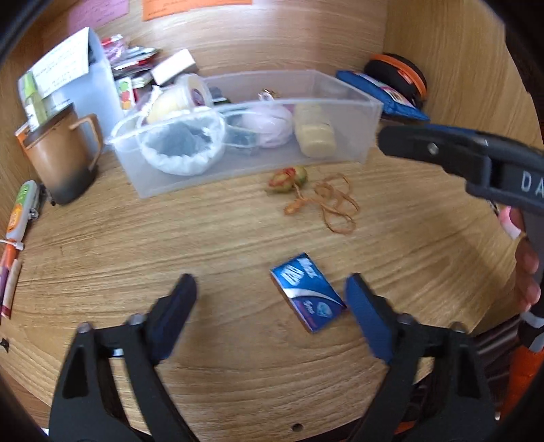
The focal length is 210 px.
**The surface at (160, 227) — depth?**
6.3 inches

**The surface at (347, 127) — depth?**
7.2 inches

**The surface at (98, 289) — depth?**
4.6 inches

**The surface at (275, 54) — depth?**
12.9 inches

